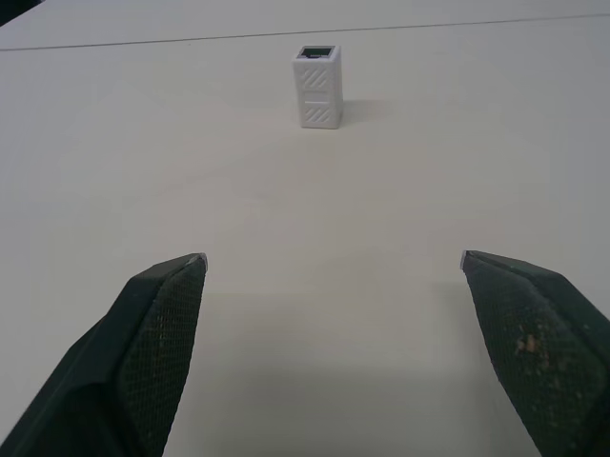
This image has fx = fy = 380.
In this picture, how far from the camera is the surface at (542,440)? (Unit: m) 0.07
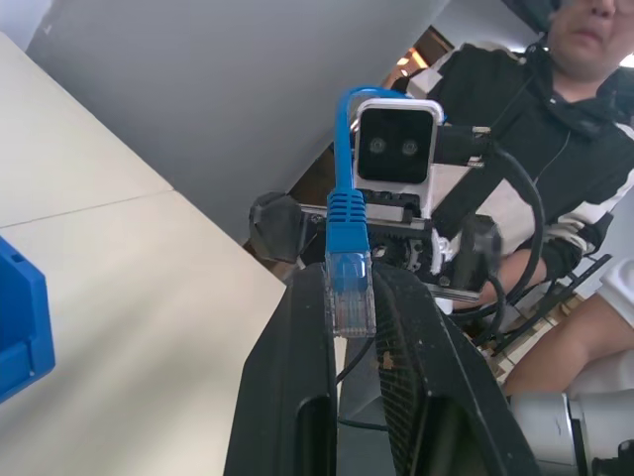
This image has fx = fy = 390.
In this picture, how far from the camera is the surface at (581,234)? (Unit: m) 0.82
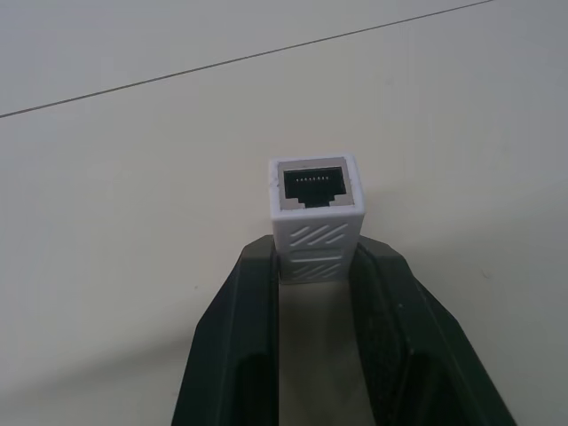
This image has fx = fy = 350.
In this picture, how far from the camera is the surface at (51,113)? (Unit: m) 0.15
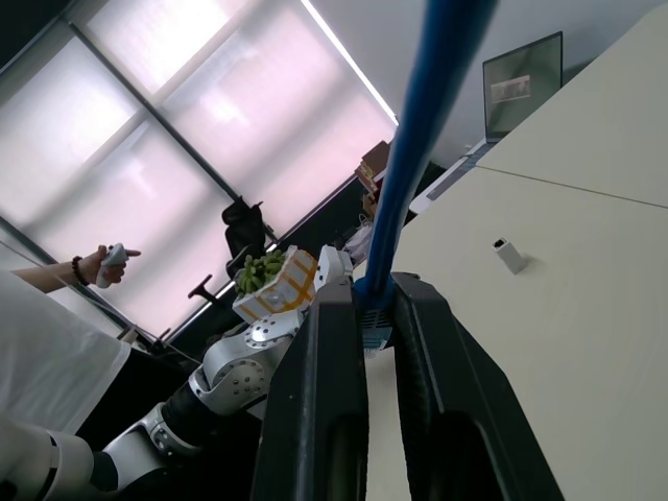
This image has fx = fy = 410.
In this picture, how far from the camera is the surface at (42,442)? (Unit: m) 0.31
